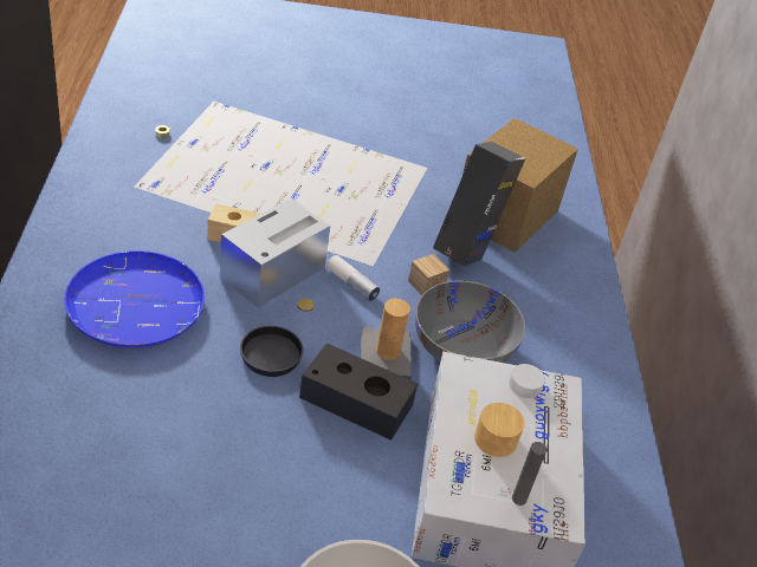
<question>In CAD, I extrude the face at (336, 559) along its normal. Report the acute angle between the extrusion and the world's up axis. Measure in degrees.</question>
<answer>64</answer>
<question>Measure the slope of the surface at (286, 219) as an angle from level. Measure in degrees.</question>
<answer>1</answer>
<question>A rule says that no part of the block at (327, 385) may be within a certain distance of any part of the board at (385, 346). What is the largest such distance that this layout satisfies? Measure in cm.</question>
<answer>0.4</answer>
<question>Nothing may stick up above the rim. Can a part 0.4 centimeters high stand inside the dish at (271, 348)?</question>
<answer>yes</answer>
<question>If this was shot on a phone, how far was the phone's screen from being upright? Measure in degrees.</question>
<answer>42</answer>
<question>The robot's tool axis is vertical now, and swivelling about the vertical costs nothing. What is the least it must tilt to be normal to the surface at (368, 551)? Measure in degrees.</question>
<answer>70</answer>
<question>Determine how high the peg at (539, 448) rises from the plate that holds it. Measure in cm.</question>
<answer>6.8</answer>
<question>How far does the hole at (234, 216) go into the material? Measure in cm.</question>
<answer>0.9</answer>
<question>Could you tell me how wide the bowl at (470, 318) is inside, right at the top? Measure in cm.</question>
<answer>10.9</answer>
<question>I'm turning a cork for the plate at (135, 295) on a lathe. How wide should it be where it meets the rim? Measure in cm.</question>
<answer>13.5</answer>
